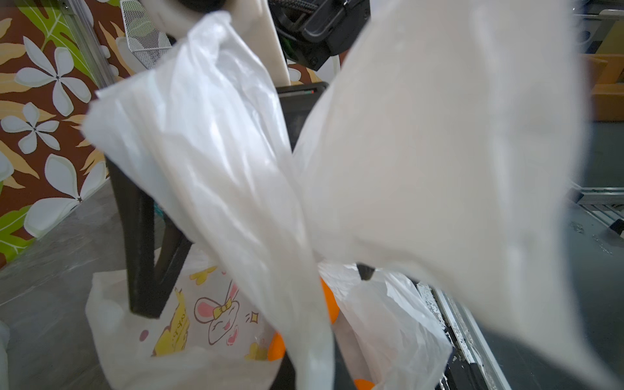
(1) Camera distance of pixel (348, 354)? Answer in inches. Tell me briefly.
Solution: Pixel (348, 354) appears at a camera distance of 9.7 in.
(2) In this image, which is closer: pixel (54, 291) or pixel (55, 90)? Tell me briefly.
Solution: Between pixel (54, 291) and pixel (55, 90), the one more in the foreground is pixel (54, 291).
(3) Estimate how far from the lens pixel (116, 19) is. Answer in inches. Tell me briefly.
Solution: The camera sees pixel (116, 19) at a depth of 21.2 in.
